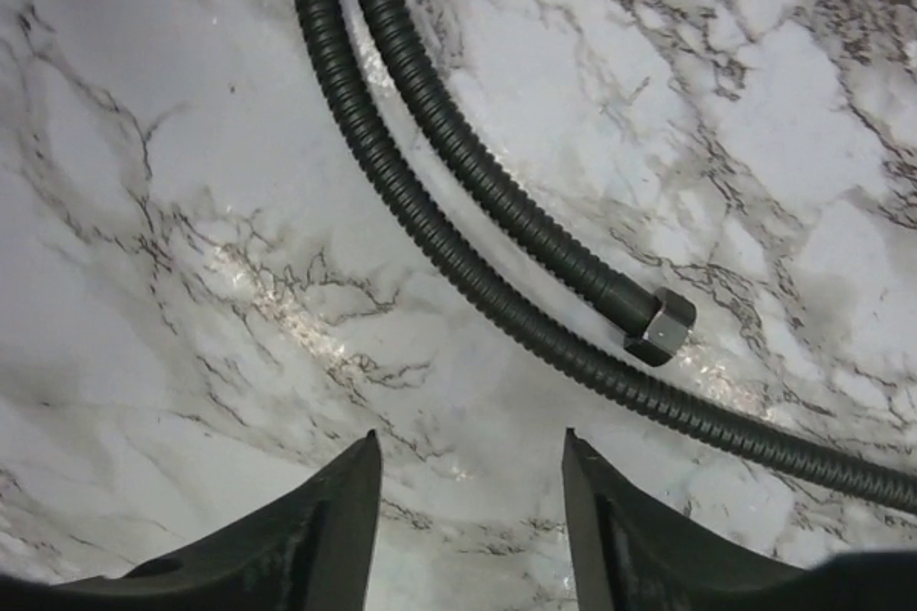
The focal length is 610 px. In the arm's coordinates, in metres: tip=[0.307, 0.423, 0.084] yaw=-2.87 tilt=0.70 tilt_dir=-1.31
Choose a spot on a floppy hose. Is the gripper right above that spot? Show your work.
Floppy hose: at (461, 169)
Where the gripper would land: (477, 395)
Offset right in the image ≈ -0.003 m
Offset up in the image ≈ 0.075 m
Image right, in the arm's axes = (cos(yaw), sin(yaw)) = (cos(-2.87), sin(-2.87)) = (-0.963, -0.268)
Image up, in the arm's axes = (-sin(yaw), cos(yaw)) = (0.268, -0.963)
Move = offset right × image right + offset up × image up = -0.003 × (-0.963, -0.268) + 0.075 × (0.268, -0.963) = (0.023, -0.071) m
New position = tip + move = (0.307, 0.423) + (0.023, -0.071) = (0.330, 0.352) m
Length of the move = √(0.023² + (-0.071)²) = 0.075 m
Lined up (within 0.02 m)? 0.075 ≥ 0.02, so no
